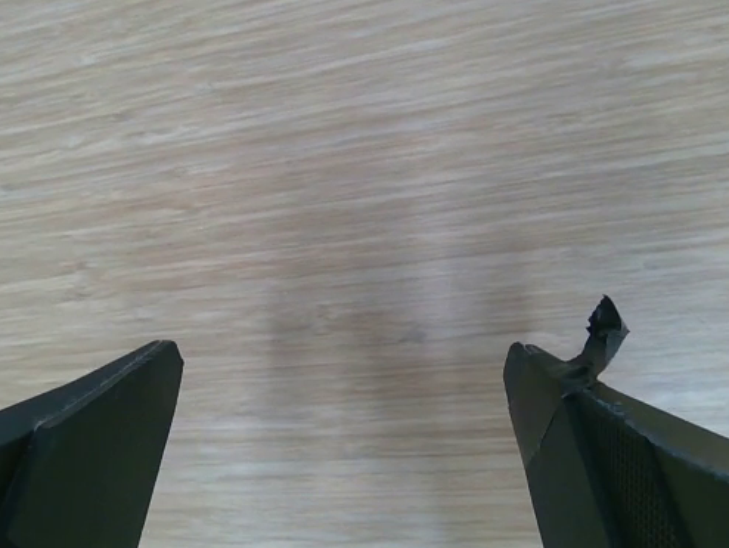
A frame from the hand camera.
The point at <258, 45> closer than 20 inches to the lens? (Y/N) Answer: Y
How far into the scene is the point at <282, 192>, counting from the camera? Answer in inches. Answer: 8.7 inches
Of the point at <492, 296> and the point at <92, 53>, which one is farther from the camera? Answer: the point at <92, 53>
